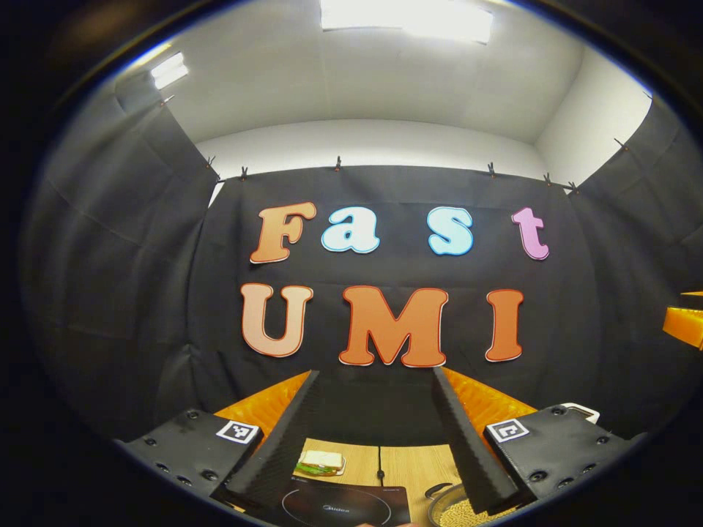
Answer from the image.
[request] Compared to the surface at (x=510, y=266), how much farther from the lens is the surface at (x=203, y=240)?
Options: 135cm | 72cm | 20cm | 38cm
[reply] 20cm
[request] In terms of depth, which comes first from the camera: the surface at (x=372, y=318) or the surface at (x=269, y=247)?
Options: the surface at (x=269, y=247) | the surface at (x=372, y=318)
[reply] the surface at (x=372, y=318)
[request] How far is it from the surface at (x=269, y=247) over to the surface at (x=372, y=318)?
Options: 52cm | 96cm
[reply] 52cm
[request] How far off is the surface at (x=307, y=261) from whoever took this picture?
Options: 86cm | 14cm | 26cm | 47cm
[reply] 86cm
